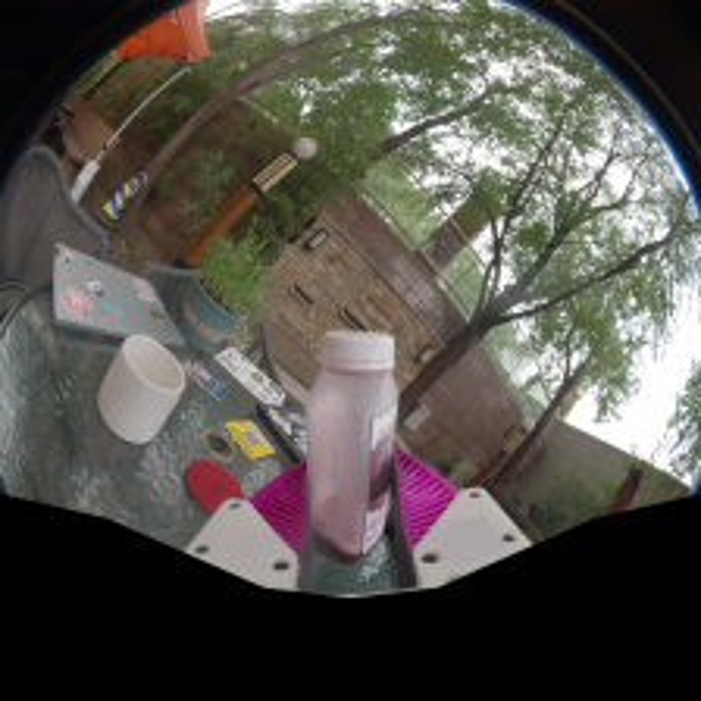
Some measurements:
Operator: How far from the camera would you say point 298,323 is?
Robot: 3386 mm.
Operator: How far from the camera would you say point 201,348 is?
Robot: 559 mm.
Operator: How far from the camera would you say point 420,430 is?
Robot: 4438 mm.
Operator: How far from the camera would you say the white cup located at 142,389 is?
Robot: 202 mm.
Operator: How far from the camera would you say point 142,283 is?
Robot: 476 mm.
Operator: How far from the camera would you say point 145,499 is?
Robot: 177 mm.
